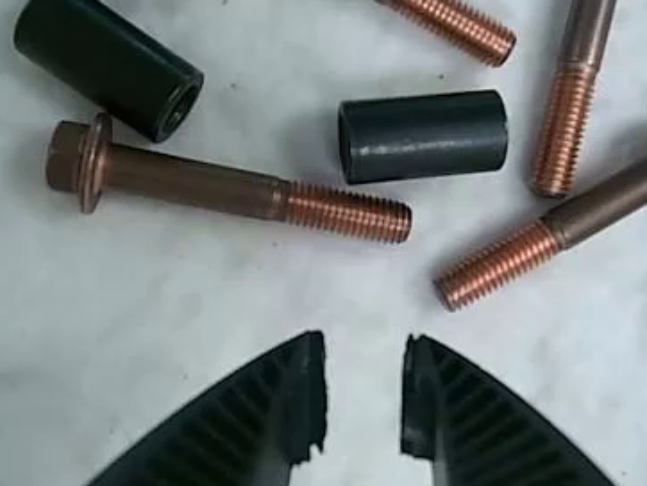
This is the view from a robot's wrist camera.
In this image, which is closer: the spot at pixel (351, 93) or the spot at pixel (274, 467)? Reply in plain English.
Between the spot at pixel (274, 467) and the spot at pixel (351, 93), the nearer to the camera turns out to be the spot at pixel (274, 467).
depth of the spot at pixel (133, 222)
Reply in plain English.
The distance between the lens and the spot at pixel (133, 222) is 17.5 centimetres.
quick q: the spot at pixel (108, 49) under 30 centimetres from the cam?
Yes
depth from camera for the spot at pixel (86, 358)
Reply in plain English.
The spot at pixel (86, 358) lies at roughly 17.3 centimetres from the camera.
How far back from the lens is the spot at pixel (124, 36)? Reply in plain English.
The image puts the spot at pixel (124, 36) at a depth of 16.2 centimetres.
